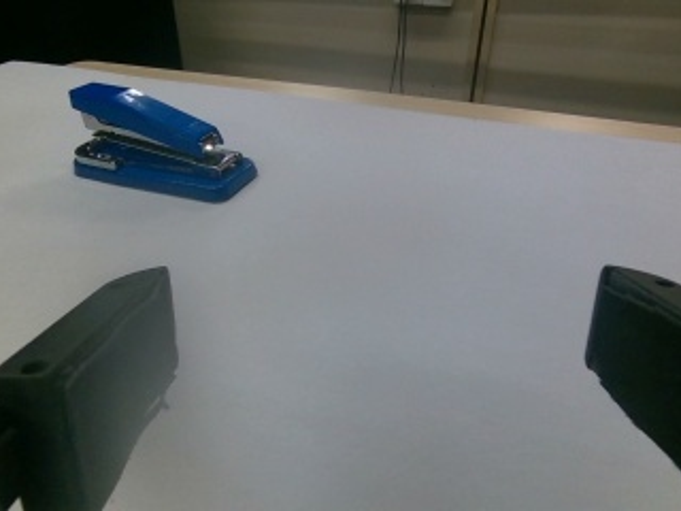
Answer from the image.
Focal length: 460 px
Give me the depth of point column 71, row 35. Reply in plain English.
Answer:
1.006m, roughly.
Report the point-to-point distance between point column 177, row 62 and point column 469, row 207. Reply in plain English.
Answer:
It comes to 1.297m.
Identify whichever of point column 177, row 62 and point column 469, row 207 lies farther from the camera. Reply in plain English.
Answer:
I think point column 177, row 62.
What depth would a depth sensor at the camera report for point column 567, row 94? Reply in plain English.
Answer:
Around 1.345m.
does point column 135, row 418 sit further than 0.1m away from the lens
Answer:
No.
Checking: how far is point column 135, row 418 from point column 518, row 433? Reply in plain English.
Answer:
I'd say 0.137m.
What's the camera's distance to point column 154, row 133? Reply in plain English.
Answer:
About 0.300m.
